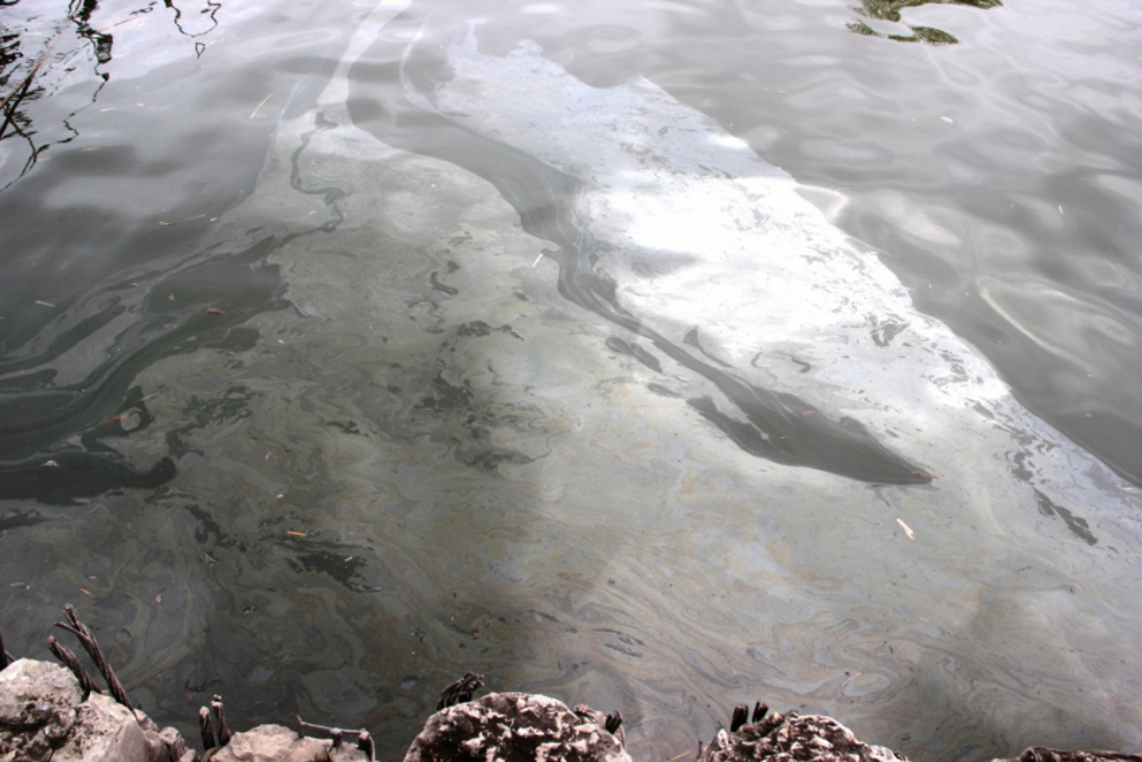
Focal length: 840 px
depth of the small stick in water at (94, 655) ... 44.4 in.
